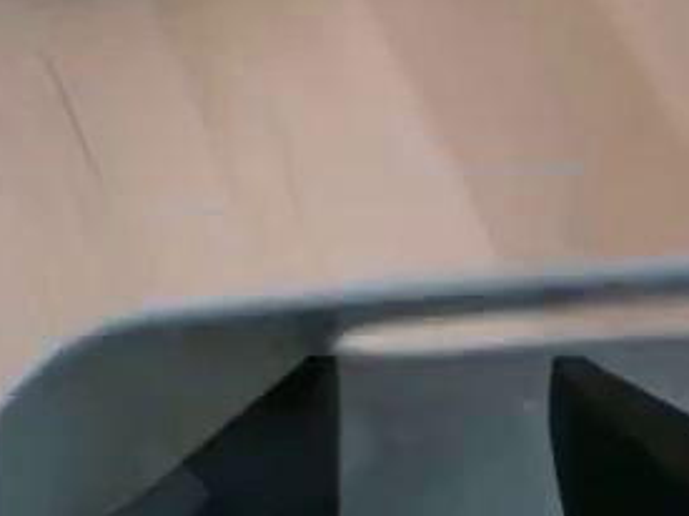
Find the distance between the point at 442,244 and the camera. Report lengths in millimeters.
165 millimeters
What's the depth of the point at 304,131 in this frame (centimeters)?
17 centimeters
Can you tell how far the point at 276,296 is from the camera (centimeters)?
16 centimeters
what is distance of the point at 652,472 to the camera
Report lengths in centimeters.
7 centimeters
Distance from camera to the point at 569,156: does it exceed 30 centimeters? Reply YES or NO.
NO
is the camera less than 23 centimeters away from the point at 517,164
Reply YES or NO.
YES
